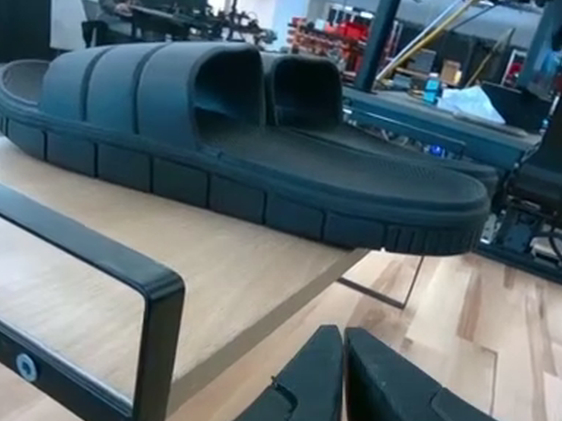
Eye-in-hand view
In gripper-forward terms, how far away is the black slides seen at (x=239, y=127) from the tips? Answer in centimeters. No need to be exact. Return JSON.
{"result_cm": 18}
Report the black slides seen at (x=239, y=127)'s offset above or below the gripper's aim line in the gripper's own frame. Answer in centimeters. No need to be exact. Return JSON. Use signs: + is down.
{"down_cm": -4}
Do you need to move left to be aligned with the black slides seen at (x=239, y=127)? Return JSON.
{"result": true}
